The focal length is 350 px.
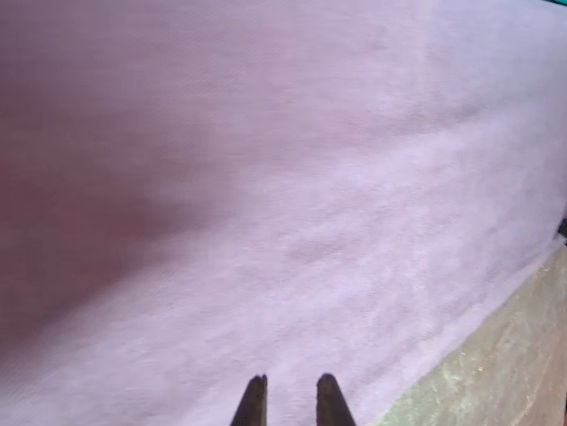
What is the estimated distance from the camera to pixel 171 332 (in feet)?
0.438

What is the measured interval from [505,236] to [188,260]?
278mm

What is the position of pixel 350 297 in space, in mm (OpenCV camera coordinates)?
(35, 40, 186)

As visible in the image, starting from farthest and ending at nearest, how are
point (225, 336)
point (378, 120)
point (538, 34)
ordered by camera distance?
point (538, 34) → point (378, 120) → point (225, 336)

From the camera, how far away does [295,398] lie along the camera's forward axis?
17.6cm

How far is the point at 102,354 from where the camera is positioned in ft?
0.398

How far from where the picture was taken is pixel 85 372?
11.9 cm

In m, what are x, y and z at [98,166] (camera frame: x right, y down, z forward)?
(-0.057, -0.014, 0.111)

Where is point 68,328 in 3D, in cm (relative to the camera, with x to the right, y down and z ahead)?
(-6.6, 3.3, 11.4)

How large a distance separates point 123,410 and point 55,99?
0.098m

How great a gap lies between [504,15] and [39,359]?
12.33 inches

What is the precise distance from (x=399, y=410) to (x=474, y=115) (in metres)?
0.190

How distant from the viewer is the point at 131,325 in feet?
0.410

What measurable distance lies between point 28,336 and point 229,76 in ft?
0.326

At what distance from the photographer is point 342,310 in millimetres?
185

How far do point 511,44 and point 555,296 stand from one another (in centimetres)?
29.5

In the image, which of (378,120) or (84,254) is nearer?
(84,254)

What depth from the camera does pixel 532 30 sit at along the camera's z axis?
10.55 inches

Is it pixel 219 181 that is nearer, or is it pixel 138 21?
pixel 138 21

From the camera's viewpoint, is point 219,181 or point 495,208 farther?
point 495,208

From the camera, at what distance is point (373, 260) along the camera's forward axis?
0.635 feet

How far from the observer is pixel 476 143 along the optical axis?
242 millimetres

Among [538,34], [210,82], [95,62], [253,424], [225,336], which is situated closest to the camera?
[253,424]
